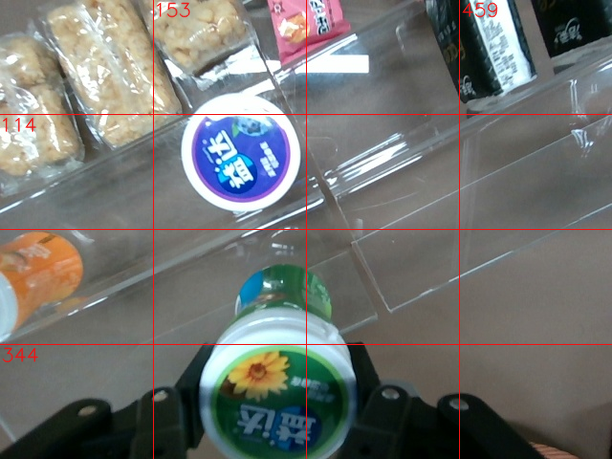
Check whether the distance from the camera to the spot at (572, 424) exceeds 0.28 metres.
yes
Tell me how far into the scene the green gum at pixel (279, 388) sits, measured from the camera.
0.121 metres
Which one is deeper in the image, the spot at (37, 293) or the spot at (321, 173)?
the spot at (321, 173)
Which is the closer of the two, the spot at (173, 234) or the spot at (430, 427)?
the spot at (430, 427)
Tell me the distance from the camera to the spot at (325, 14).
0.256 metres
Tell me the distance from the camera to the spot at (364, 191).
0.345 metres
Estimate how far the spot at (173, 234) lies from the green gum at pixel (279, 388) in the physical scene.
0.260 metres
